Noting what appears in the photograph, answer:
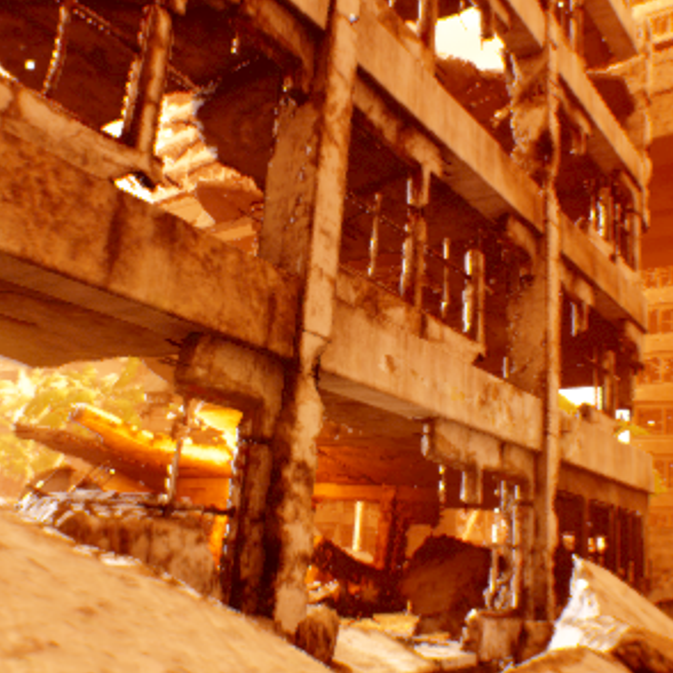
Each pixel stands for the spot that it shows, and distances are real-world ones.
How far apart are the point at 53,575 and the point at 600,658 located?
4.20 meters

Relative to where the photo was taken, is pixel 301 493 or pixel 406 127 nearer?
pixel 301 493

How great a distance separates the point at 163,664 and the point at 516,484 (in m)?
7.65

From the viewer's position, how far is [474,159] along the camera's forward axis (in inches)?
346

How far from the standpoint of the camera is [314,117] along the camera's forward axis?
20.7ft

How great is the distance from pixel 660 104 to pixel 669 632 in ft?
70.5

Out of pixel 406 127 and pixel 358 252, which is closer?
pixel 406 127

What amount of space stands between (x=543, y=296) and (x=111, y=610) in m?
8.55

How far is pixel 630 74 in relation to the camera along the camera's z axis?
17.6 m

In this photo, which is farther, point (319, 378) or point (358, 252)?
point (358, 252)

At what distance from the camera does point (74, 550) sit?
2902 millimetres

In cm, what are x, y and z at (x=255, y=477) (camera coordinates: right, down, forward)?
(-61, 104, 543)

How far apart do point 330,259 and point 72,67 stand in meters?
3.94

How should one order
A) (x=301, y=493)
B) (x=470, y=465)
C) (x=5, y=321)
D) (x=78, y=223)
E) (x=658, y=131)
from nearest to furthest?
(x=78, y=223)
(x=301, y=493)
(x=5, y=321)
(x=470, y=465)
(x=658, y=131)

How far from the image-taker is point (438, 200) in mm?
9840

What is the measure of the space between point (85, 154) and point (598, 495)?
967cm

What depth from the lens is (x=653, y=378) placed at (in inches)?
1934

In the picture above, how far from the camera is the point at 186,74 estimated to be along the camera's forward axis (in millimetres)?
7699

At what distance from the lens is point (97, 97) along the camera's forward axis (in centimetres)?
822

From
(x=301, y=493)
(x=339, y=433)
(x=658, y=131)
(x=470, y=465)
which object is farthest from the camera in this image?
(x=658, y=131)

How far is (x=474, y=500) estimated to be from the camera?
27.0 ft

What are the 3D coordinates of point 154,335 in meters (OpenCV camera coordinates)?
(-1.66, -0.02, 6.57)

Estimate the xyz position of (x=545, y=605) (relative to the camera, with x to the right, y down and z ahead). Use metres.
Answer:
(2.51, 3.24, 9.06)
